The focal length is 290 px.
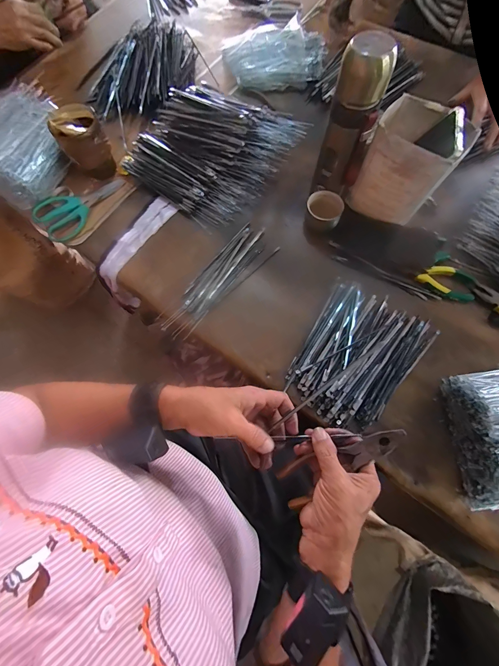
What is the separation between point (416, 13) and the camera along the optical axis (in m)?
0.716

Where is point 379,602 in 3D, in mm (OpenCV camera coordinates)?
(225, 468, 513)

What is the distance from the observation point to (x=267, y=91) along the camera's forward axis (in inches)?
25.67

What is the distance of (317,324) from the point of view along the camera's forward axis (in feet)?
1.586

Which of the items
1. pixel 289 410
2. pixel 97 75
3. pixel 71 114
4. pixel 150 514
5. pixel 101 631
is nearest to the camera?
pixel 101 631

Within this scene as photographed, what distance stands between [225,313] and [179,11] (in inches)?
35.20

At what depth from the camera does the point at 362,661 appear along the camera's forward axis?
460mm

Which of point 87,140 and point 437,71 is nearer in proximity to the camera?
point 87,140

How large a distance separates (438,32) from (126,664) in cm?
118.1

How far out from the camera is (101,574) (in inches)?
7.66

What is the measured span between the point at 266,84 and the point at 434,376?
70.9 centimetres

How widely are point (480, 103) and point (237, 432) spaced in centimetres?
74.0

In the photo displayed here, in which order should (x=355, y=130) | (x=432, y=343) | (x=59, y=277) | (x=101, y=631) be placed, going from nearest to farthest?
(x=101, y=631)
(x=355, y=130)
(x=432, y=343)
(x=59, y=277)

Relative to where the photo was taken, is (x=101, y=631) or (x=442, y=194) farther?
(x=442, y=194)

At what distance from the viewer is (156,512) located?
0.283 metres

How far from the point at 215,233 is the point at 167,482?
0.424 meters

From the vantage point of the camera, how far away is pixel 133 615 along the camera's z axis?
190mm

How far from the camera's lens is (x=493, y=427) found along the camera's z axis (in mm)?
364

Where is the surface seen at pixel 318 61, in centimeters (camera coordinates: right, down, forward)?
(15.1, -60.1, 62.3)

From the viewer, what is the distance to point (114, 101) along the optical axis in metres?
0.636

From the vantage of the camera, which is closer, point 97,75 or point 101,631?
point 101,631

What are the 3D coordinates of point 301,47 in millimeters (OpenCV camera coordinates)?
(114, -628, 618)

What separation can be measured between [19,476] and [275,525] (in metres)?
0.349
